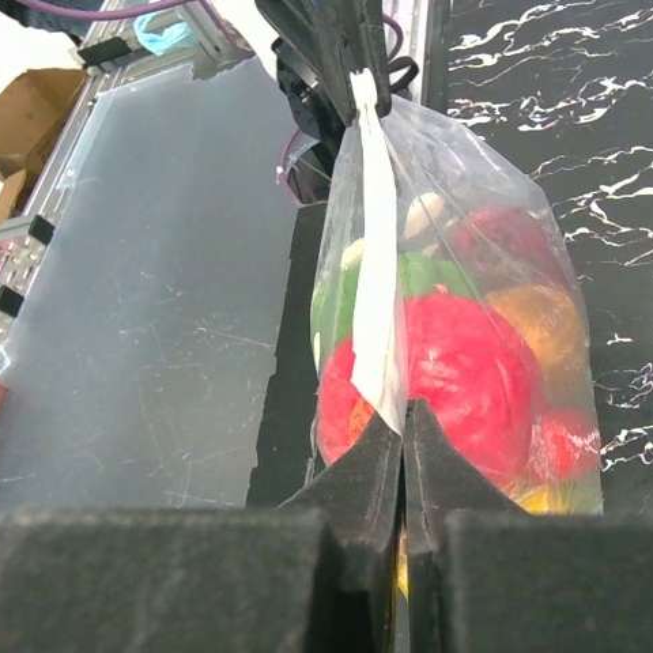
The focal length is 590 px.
As viewed by the camera, the bag at [448, 325] sits, relative to the gripper fingers, on the right.
As viewed by the camera, the red fruit at [472, 367] sits, relative to the gripper fingers, on the right.
